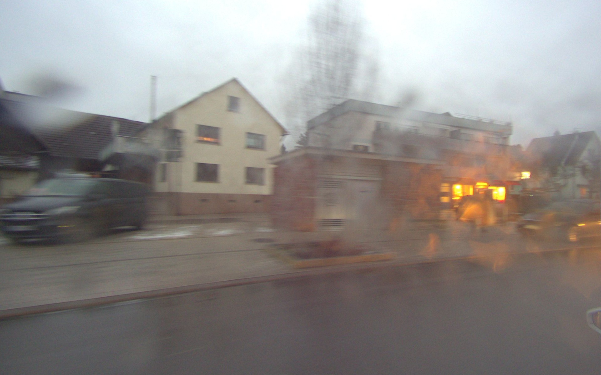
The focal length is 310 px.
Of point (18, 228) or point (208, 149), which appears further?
point (208, 149)

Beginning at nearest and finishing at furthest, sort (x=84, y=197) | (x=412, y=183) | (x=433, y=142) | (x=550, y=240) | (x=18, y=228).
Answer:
(x=18, y=228)
(x=84, y=197)
(x=550, y=240)
(x=412, y=183)
(x=433, y=142)

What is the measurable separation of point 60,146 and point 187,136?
17.0m

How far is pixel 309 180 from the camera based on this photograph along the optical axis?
11.3m

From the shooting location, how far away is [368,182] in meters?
12.6

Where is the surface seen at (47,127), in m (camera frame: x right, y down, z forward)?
(-24.97, -5.87, 30.18)

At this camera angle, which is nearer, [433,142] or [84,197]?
[84,197]

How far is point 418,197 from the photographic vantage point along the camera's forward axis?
13.3 meters

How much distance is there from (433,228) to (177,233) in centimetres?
1002

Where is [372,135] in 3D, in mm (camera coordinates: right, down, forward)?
(6967, -5207, 30878)

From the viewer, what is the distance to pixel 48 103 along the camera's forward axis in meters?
31.9

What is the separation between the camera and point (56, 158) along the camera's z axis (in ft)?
96.4

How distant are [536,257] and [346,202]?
6.88 metres

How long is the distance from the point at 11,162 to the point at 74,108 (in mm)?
16924

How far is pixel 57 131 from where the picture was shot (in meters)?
30.5

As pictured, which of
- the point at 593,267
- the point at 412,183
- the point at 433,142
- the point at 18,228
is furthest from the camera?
the point at 433,142

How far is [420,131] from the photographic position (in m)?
33.6

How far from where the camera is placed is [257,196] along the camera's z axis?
24.9 meters

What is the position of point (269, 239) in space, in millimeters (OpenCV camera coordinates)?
(-876, 1290, 8242)

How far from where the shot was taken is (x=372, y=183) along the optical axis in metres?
12.7

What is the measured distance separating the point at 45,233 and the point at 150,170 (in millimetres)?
19485

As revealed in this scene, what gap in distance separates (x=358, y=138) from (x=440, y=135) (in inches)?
371

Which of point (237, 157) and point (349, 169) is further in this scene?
point (237, 157)
